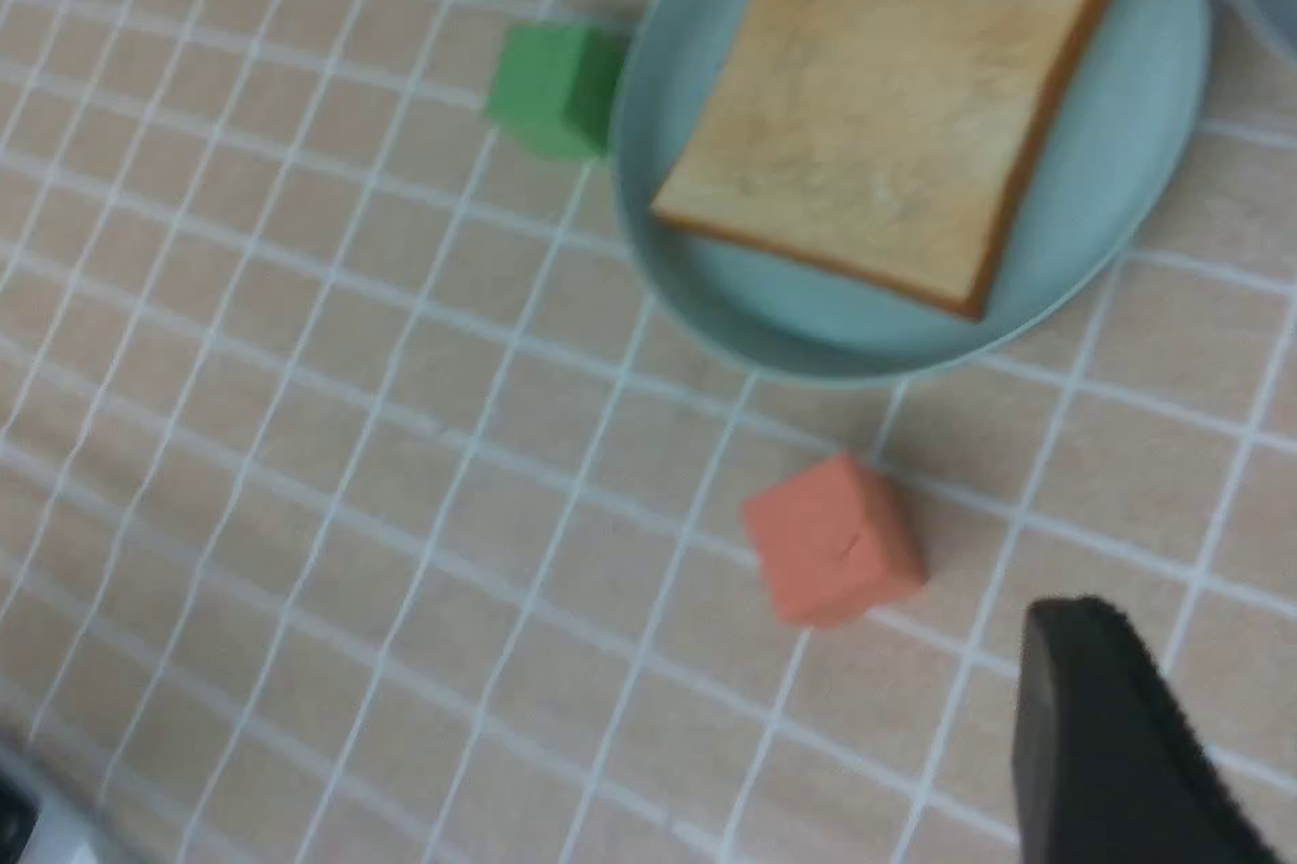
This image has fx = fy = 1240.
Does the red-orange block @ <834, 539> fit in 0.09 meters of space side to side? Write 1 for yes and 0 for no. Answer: 1
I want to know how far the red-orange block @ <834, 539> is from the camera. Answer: It's roughly 13.2 inches from the lens.
